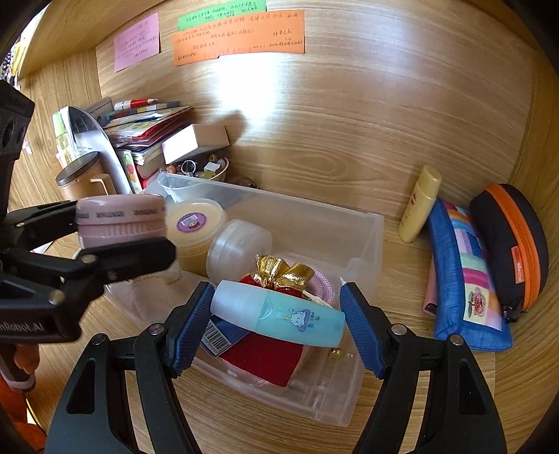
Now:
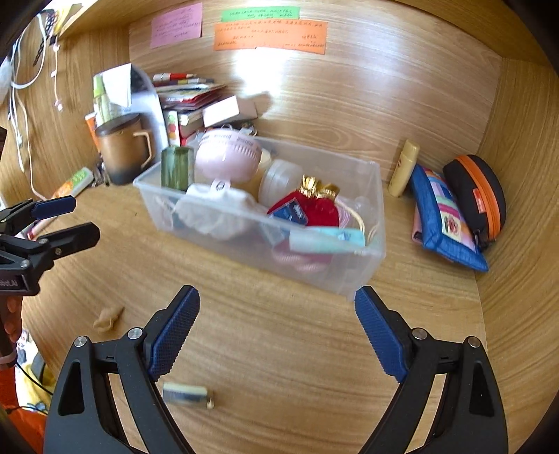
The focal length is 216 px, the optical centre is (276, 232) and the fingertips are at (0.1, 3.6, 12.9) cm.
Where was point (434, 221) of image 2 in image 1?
[455, 302]
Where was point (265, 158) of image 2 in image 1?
[214, 223]
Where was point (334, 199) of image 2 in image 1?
[304, 287]
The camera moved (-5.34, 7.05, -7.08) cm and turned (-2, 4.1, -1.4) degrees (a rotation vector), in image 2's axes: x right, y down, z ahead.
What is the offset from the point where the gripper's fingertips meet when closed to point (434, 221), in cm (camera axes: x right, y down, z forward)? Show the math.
Match in image 1: (455, 302)
Lens distortion: too large to triangulate
Depth by eye: about 21.2 cm
Right of the camera: about 19.4 cm
Down from the camera: about -1.3 cm
Offset = (right, down, depth) - fingertips = (19.4, -1.3, 21.2) - (0.1, 3.6, 12.9) = (19.3, -4.9, 8.3) cm
Is that point where the fingertips would close? no
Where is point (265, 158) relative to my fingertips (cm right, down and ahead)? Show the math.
Match in image 1: (214, 223)
Lens distortion: small
Corrected for the turn = (214, 223) rotated by (2, -4.1, 1.4) degrees = (197, 213)
Parallax in x = 197 - 265 = -68 px
Pixels from centre = 197 - 276 = -79 px
Depth = (focal length * move right - pixels from centre * move ahead) / parallax = (216 * (-5.34) - (-79) * (-7.08)) / (-68) = (-1153.44 - 559.32) / (-68) = -1712.76 / (-68) = 25.2 cm
Right of the camera: about -1.3 cm
Down from the camera: about -8.9 cm
Offset = (right, down, depth) - fingertips = (-1.3, -8.9, 25.2) - (0.1, 3.6, 12.9) = (-1.4, -12.5, 12.3) cm
Is that point where the fingertips would close? no
